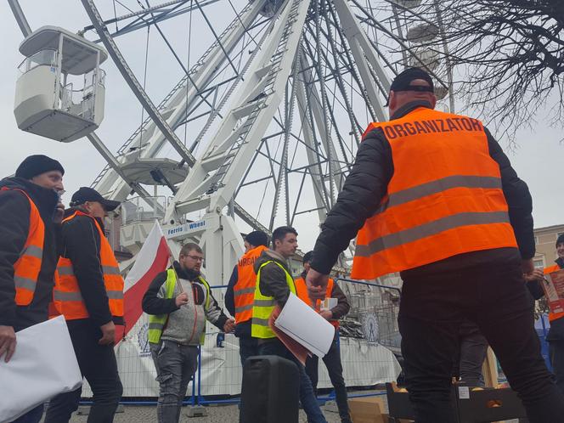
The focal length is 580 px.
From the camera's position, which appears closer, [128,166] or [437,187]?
[437,187]

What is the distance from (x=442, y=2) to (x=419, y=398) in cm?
473

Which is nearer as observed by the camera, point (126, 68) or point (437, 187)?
point (437, 187)

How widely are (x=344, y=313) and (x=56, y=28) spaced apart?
9.19 meters

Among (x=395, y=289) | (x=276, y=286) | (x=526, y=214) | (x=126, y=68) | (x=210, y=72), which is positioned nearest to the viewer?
(x=526, y=214)

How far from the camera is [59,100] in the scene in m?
11.3

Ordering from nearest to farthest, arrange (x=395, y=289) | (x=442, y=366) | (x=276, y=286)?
1. (x=442, y=366)
2. (x=276, y=286)
3. (x=395, y=289)

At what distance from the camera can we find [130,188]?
13992 millimetres

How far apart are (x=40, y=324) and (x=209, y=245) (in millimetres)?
6061

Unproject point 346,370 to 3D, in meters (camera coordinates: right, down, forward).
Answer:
(0.92, 2.24, 8.23)

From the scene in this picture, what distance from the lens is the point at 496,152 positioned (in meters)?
2.70

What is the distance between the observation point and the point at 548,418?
2176mm

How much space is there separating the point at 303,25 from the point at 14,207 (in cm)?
1116

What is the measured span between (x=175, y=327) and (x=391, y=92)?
261 cm

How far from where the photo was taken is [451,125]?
2.59m

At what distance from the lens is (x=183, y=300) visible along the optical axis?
4434mm

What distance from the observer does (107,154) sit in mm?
13156

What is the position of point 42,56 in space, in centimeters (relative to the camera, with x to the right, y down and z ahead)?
(-484, -313, 1179)

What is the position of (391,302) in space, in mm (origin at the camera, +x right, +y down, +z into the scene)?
(1685, 1399, 8945)

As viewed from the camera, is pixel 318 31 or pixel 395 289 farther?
pixel 318 31

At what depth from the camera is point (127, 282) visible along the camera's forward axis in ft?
18.2

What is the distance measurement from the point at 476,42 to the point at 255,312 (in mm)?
3634

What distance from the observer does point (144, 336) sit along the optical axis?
25.1 feet
